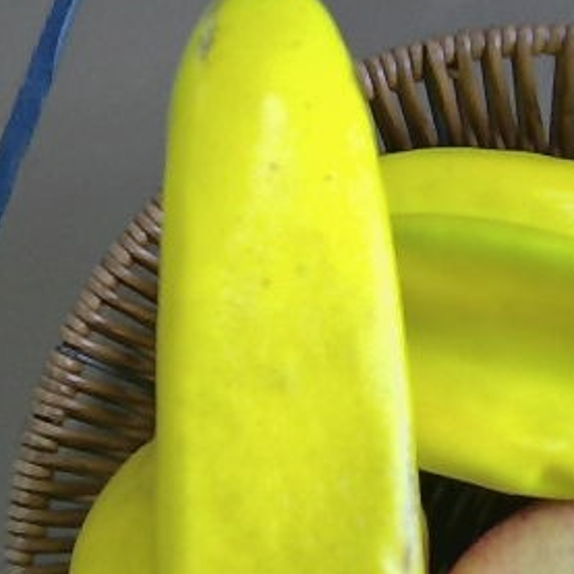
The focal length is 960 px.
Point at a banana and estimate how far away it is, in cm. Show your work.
Pixel: (289, 558)
Edge pixels: (158, 371), (405, 371)
Span in pixels = 405 - 158 = 247 px
Physical span: about 3.5 cm
Distance = focal length * physical span / span in pixels = 960 * 3.5 / 247 = 13.6 cm
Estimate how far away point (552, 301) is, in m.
0.173
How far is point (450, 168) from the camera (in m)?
0.193
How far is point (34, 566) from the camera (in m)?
0.228
